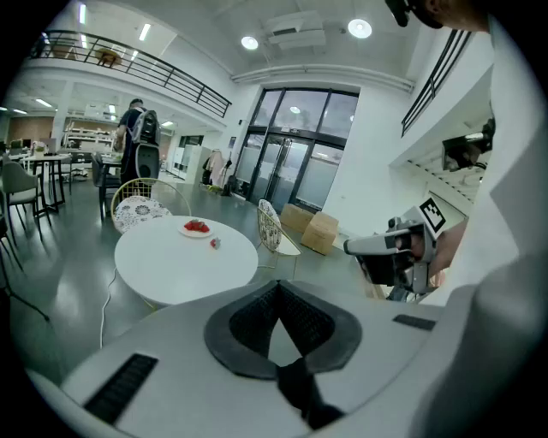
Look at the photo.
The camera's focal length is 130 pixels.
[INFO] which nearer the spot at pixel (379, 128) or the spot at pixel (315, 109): spot at pixel (379, 128)
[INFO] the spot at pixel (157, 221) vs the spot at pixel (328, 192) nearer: spot at pixel (157, 221)
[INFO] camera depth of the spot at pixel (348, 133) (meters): 2.90
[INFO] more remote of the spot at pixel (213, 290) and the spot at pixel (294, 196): spot at pixel (294, 196)
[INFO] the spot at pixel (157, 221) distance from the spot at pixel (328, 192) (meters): 3.51
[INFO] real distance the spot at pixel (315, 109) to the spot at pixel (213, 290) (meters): 4.74
